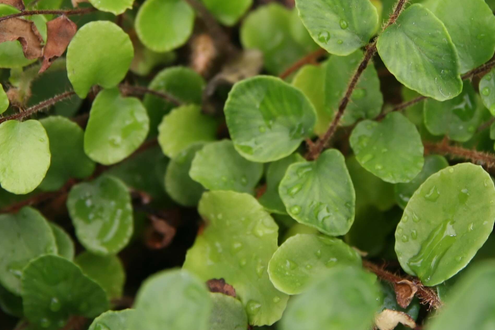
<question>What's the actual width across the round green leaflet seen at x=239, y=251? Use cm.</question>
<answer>1.4 cm</answer>
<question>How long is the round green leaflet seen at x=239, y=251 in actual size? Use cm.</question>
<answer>2.1 cm</answer>
